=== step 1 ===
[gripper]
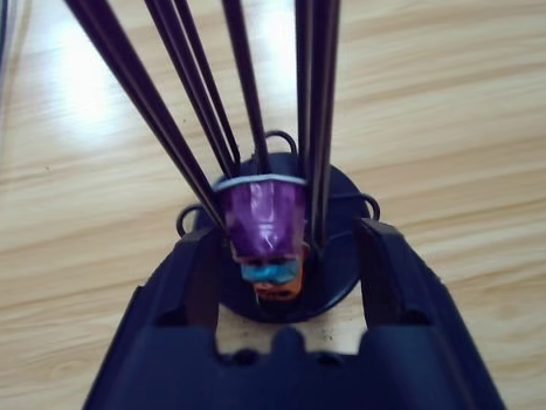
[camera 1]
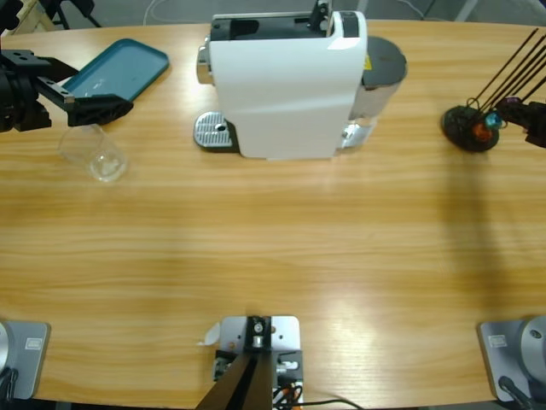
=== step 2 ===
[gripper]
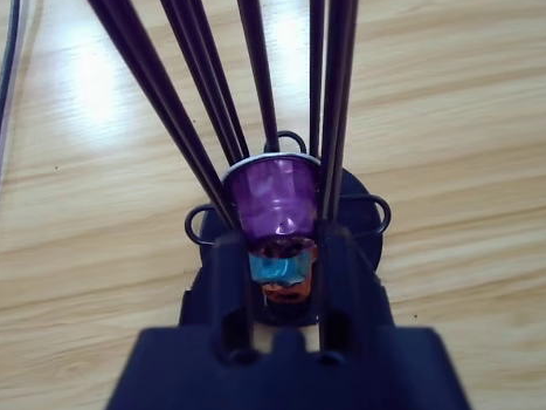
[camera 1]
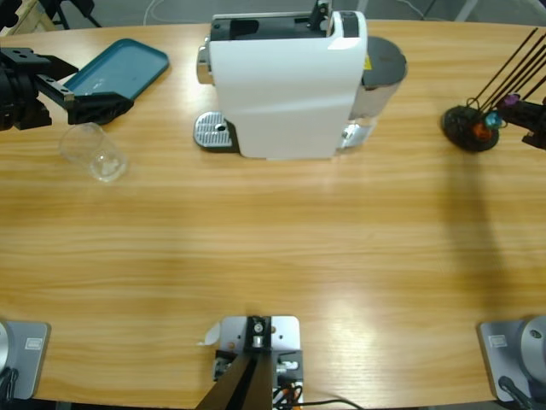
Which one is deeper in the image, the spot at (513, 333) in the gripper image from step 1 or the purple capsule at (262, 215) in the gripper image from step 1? The spot at (513, 333) in the gripper image from step 1 is the farther one.
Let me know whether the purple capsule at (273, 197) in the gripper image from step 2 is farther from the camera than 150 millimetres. no
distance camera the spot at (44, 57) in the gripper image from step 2 I'd say 304 millimetres.
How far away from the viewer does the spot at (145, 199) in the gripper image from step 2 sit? 239 millimetres, roughly.
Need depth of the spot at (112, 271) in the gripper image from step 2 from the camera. The depth is 219 millimetres.
